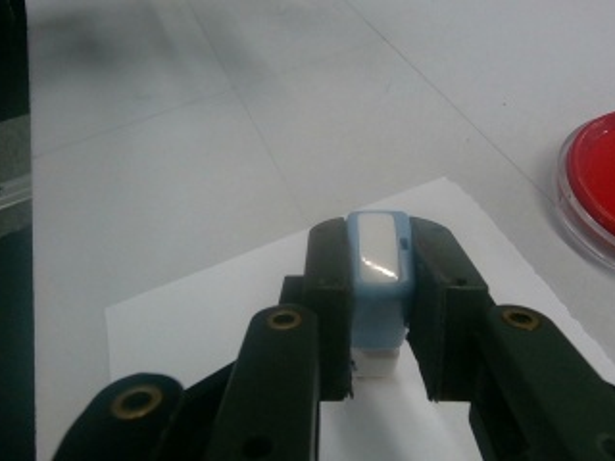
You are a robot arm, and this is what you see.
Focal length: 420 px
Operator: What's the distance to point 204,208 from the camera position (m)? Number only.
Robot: 0.183
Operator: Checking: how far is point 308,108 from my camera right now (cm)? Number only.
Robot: 21.3
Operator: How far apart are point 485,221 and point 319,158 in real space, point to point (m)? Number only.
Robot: 0.077
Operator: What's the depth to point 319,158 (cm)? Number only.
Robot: 19.1
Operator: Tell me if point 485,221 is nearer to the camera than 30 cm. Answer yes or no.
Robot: yes
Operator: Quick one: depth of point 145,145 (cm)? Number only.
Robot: 21.3
